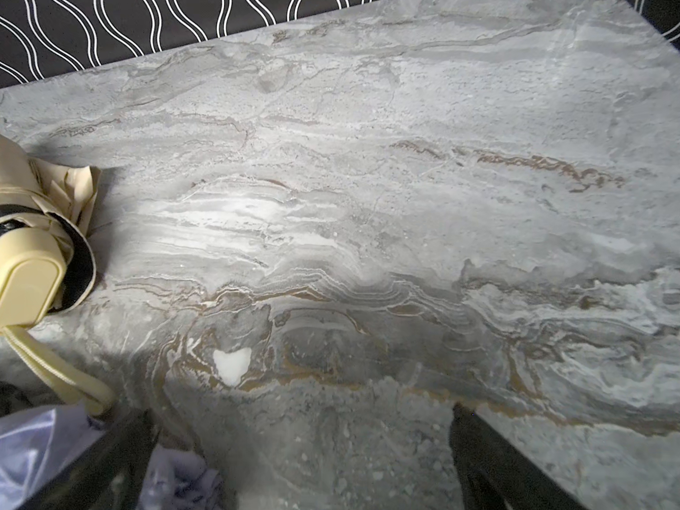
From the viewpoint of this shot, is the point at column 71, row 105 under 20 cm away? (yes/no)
No.
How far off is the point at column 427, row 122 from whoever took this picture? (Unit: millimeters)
About 225 mm.
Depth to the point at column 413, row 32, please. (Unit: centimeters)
About 27.7 cm.
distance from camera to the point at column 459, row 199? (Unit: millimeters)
About 193 mm.
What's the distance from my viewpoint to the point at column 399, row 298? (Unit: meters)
About 0.167 m.
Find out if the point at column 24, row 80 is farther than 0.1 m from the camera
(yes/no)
Yes.
